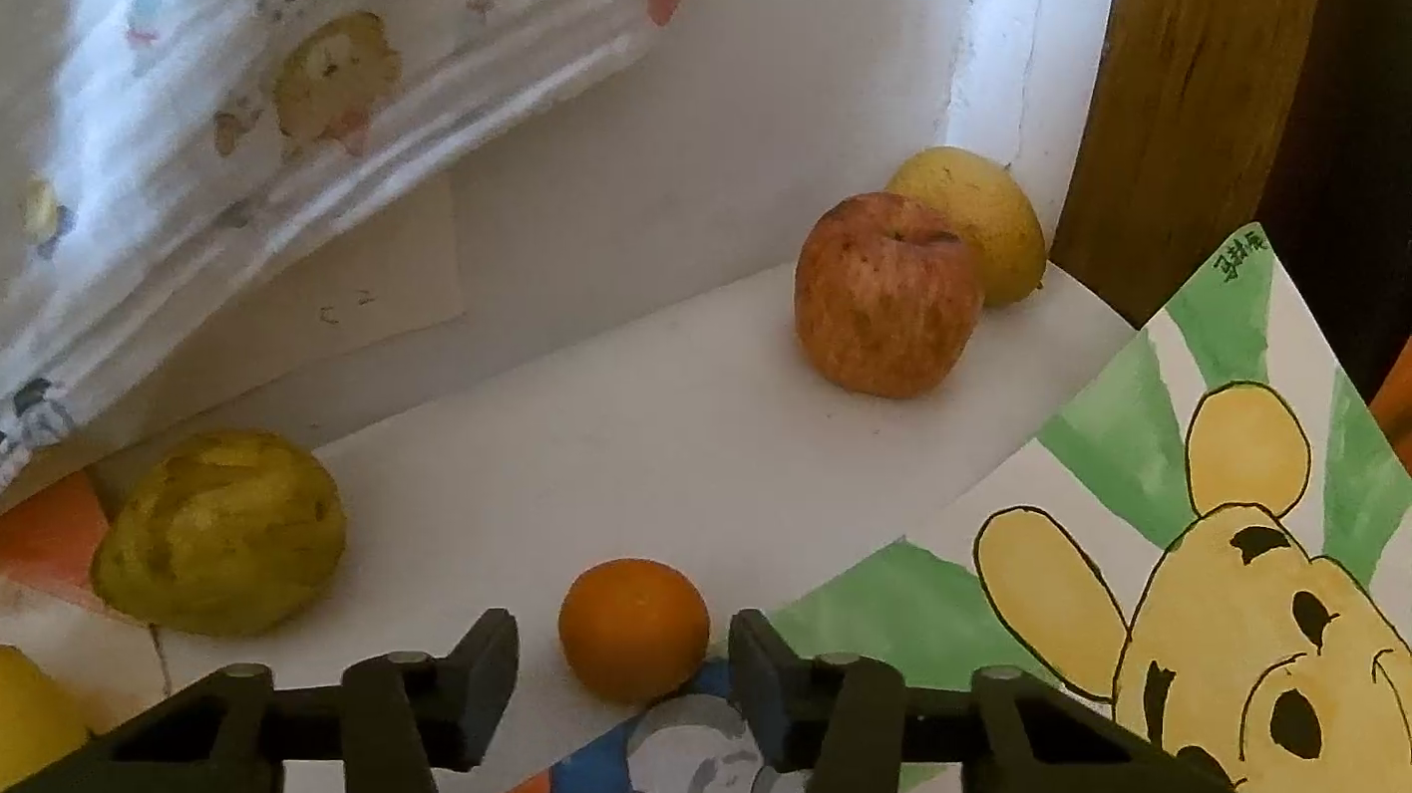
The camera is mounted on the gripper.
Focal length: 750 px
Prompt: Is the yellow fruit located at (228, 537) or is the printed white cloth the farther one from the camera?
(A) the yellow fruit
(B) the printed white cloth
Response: (A)

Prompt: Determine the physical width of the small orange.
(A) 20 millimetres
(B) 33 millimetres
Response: (B)

